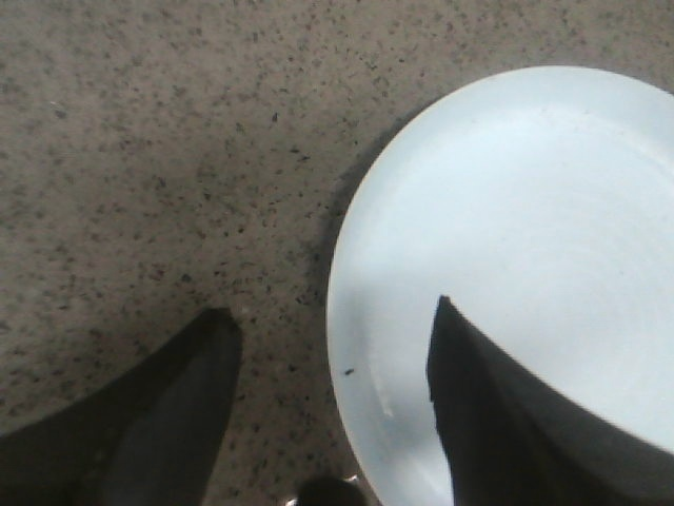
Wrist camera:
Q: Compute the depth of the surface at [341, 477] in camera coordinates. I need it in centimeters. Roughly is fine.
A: 16 cm
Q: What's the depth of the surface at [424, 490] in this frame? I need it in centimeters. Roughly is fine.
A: 16 cm
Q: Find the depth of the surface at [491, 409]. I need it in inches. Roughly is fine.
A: 4 in
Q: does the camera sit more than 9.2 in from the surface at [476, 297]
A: no
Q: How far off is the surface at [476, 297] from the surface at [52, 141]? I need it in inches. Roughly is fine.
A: 6 in
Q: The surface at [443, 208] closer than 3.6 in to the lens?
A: no
